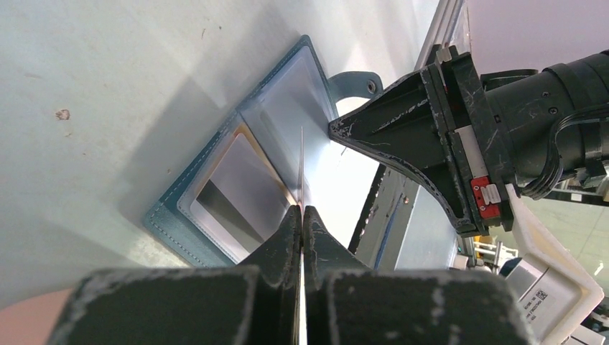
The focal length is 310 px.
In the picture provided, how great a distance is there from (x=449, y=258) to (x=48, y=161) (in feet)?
2.542

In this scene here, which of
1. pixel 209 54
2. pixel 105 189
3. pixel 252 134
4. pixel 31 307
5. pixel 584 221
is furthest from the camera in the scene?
pixel 584 221

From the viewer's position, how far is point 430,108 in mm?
188

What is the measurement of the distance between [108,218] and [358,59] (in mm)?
234

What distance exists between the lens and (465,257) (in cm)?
81.7

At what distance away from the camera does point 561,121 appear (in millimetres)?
144

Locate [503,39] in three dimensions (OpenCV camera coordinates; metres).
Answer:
(0.401, -0.271, 0.620)

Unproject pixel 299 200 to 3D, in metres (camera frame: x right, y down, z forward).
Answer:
(-0.005, 0.019, 0.219)

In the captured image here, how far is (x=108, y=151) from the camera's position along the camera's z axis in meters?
0.124

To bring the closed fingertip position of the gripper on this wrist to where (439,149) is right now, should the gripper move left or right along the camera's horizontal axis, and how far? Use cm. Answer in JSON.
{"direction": "right", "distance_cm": 8.0}

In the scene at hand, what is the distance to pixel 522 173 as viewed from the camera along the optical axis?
0.523ft

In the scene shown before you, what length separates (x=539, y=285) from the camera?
5.23 inches

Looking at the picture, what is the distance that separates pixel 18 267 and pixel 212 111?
100 mm

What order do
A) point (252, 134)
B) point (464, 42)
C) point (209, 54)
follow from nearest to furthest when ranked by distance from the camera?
1. point (209, 54)
2. point (252, 134)
3. point (464, 42)

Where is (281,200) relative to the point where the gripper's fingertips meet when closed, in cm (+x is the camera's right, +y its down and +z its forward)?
(-1.5, 0.0, 5.3)

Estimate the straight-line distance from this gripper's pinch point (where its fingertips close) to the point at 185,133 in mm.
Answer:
69

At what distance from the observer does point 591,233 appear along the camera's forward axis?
10.086ft

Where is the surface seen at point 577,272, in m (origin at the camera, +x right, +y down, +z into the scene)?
(0.113, 0.041, 0.127)

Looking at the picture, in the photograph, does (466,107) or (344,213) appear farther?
(344,213)

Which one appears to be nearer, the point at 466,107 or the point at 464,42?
the point at 466,107

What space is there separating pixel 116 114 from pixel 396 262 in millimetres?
371

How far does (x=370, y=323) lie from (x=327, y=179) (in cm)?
22.6

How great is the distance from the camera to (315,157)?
0.224m

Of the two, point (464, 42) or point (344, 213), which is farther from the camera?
point (464, 42)

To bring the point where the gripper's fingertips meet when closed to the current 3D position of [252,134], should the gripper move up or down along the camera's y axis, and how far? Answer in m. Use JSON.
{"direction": "up", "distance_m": 0.041}

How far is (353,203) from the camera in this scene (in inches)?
11.99

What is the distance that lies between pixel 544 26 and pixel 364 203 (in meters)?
0.549
